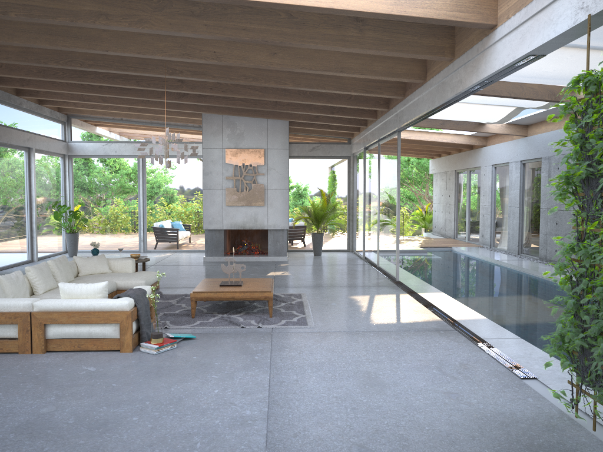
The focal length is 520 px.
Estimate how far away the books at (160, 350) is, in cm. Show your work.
Endpoints: (139, 347), (176, 346)
Physical size ≈ 37.6 cm
Apparent size = √((176 − 139)² + (347 − 346)²) = 37 px
Depth = focal length × physical size / apparent size = 520 × 37.6 / 37 = 528.4 cm
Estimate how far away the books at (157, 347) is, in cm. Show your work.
Endpoints: (140, 347), (176, 345)
Physical size ≈ 36.7 cm
Apparent size = √((176 − 140)² + (347 − 345)²) = 36 px
Depth = focal length × physical size / apparent size = 520 × 36.7 / 36 = 530.1 cm
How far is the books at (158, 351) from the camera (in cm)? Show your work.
Endpoints: (139, 350), (176, 347)
Physical size ≈ 37.0 cm
Apparent size = √((176 − 139)² + (350 − 347)²) = 37 px
Depth = focal length × physical size / apparent size = 520 × 37.0 / 37 = 520.0 cm
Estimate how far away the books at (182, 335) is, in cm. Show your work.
Endpoints: (166, 335), (196, 336)
Physical size ≈ 32.4 cm
Apparent size = √((196 − 166)² + (336 − 335)²) = 30 px
Depth = focal length × physical size / apparent size = 520 × 32.4 / 30 = 561.6 cm
